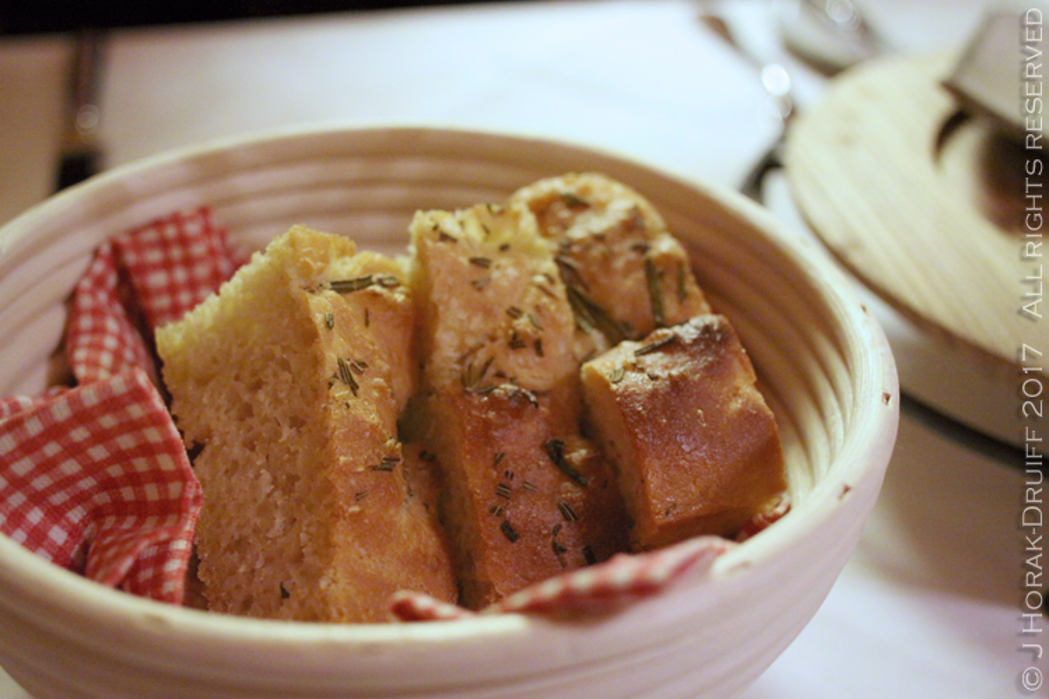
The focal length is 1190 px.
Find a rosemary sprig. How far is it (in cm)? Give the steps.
Position in the image: (655, 292)
Edge pixels: (648, 257), (660, 326)
Span in the image = sqrt((660 - 648)^2 + (326 - 257)^2) = 70 px
Real span ≈ 1.8 cm
Depth = focal length * real span / span in the image = 1190 * 1.8 / 70 = 30.6 cm
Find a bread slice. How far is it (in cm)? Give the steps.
Position in the image: (507, 406)
Edge pixels: (470, 210), (540, 579)
Span in the image = sqrt((540 - 470)^2 + (579 - 210)^2) = 376 px
Real span ≈ 8.7 cm
Depth = focal length * real span / span in the image = 1190 * 8.7 / 376 = 27.5 cm
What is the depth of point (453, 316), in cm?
27.9
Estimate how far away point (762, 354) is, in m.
0.309
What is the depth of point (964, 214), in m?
0.360
